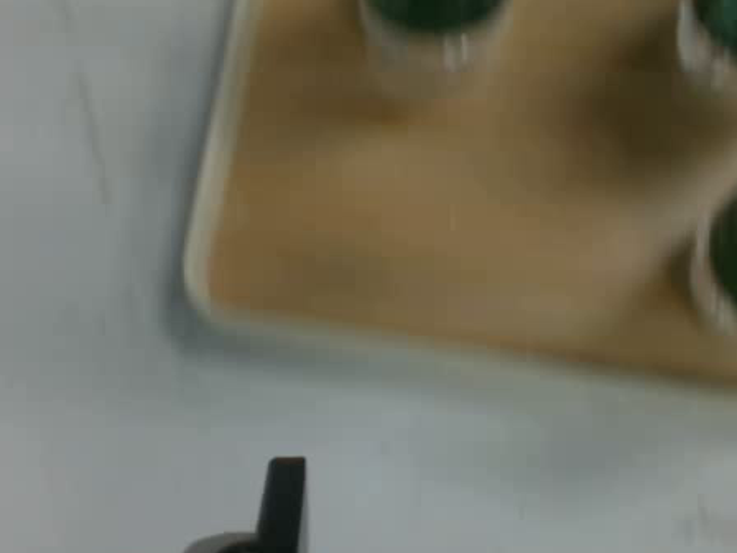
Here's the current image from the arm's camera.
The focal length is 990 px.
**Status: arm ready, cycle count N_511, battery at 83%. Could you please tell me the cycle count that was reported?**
The reported cycle count is N_511.

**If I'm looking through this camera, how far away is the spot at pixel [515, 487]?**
~35.3 cm.

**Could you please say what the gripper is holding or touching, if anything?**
Nothing that can be seen

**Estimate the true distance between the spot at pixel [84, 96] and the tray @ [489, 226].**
~17.3 cm.

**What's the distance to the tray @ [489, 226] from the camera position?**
~38.3 cm.

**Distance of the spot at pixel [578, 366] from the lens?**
~36.5 cm.

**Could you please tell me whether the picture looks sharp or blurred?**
The picture looks blurred.

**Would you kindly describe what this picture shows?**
A blurry view from above shows a brown, tray-like surface with a pale rim on a light grey surface, with a few pale, round objects with dark green tops on it and a dark gripper finger at the bottom edge.

